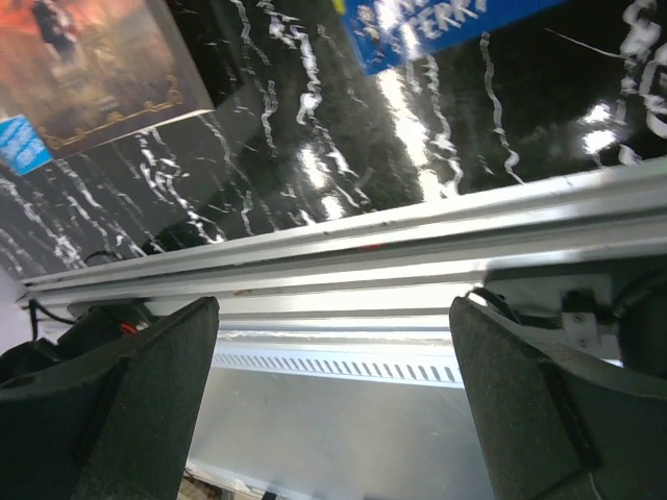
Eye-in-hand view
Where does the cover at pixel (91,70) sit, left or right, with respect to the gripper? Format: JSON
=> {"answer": "left"}
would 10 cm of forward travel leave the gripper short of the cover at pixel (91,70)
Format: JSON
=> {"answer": true}
